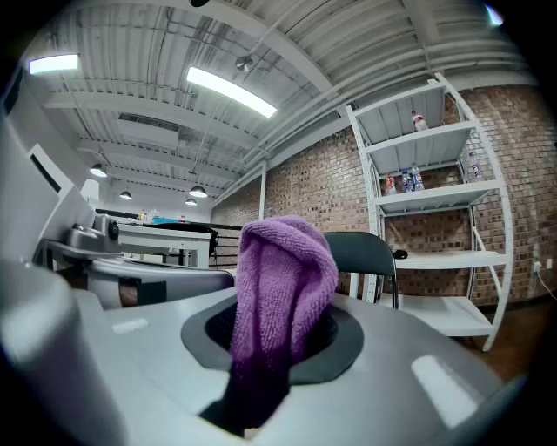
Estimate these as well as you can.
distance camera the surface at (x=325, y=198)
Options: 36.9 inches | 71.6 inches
71.6 inches

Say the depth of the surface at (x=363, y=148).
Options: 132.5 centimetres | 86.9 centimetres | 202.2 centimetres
86.9 centimetres

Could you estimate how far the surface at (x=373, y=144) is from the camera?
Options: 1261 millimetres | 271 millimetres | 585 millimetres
1261 millimetres

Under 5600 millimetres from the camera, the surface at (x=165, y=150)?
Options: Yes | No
Yes

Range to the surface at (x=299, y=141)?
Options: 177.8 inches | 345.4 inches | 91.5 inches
91.5 inches

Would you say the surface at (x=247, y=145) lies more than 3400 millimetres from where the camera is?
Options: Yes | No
No

